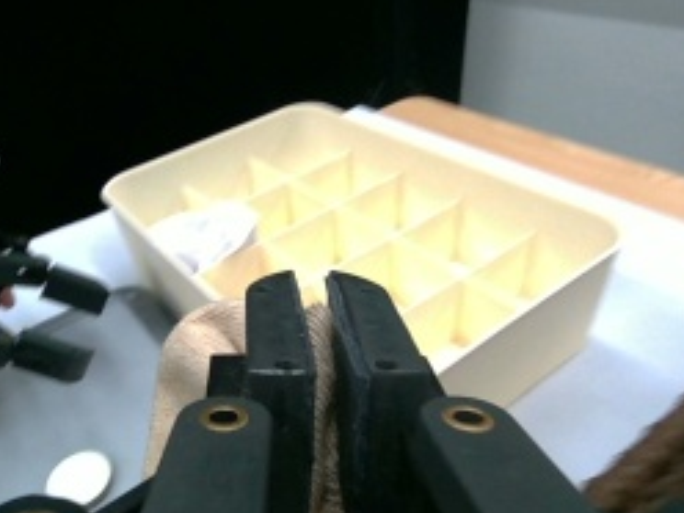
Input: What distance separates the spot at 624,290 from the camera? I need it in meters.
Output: 0.408m
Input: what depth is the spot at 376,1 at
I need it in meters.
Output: 1.562m
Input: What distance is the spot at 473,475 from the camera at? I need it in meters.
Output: 0.064m
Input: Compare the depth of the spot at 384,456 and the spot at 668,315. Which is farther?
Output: The spot at 668,315
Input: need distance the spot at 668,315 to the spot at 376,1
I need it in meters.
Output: 1.361m
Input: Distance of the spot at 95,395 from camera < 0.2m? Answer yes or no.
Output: No
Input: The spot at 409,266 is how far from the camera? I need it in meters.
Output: 0.382m
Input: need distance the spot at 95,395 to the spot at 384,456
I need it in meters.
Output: 0.320m
